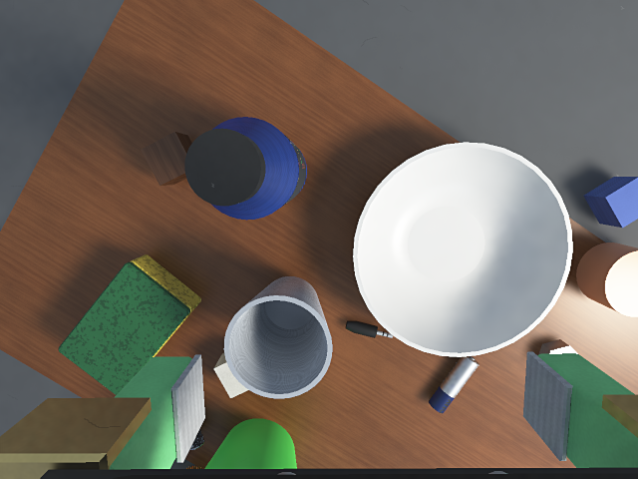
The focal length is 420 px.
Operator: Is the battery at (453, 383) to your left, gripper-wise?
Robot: Nope
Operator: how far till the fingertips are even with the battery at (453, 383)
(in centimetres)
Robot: 19.9 cm
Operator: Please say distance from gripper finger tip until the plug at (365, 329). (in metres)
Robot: 0.213 m
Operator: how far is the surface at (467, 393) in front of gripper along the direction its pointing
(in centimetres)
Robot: 21.2 cm
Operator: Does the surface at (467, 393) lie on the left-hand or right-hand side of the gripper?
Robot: Right
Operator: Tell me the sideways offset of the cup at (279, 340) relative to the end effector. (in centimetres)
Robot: Left by 4.6 cm
